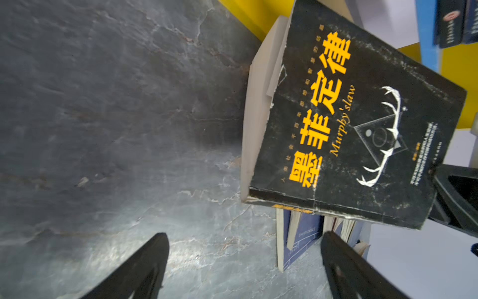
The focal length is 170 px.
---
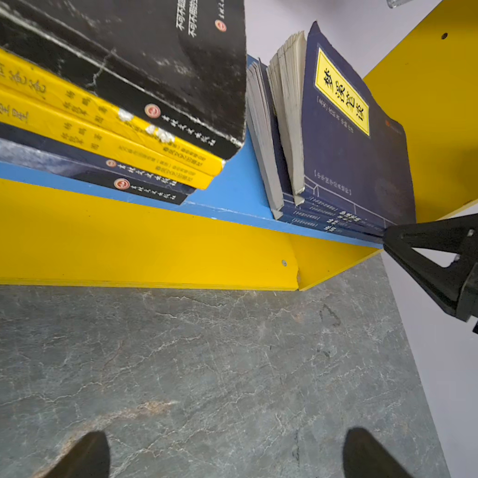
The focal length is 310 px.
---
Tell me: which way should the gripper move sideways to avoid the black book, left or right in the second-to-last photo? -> Left
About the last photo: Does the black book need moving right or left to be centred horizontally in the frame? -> Right
